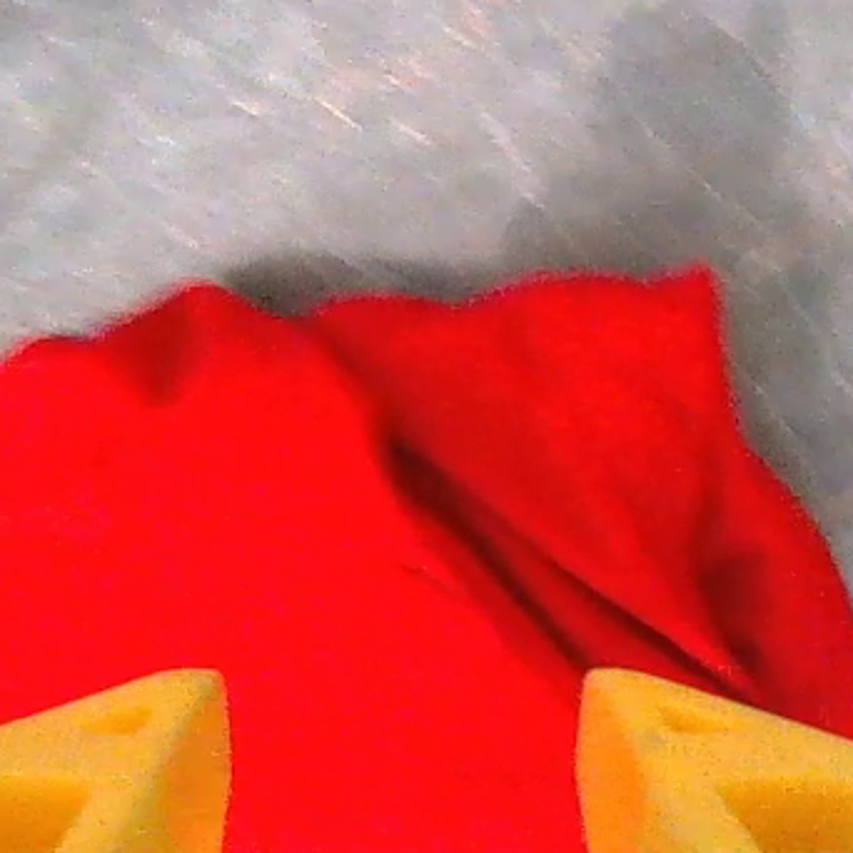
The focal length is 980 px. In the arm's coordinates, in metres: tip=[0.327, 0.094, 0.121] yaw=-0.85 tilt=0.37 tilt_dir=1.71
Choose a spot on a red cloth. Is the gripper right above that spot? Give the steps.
Red cloth: pixel (400, 512)
Going straight down, the gripper lands at: (527, 484)
Gap right in the picture ≈ -0.018 m
Gap up in the picture ≈ -0.004 m
Picture right, in the arm's axes = (cos(yaw), sin(yaw)) = (cos(-0.85), sin(-0.85)) = (0.660, -0.751)
Picture up, in the arm's axes = (-sin(yaw), cos(yaw)) = (0.751, 0.660)
Move = gap right × picture right + gap up × picture up = -0.018 × (0.660, -0.751) + (-0.004) × (0.751, 0.660) = (-0.015, 0.011) m
Target = tip + move = (0.327, 0.094) + (-0.015, 0.011) = (0.312, 0.105) m
Distance to move = √((-0.015)² + 0.011²) = 0.019 m
Lined up (within 0.02 m)? 0.019 < 0.02, so yes
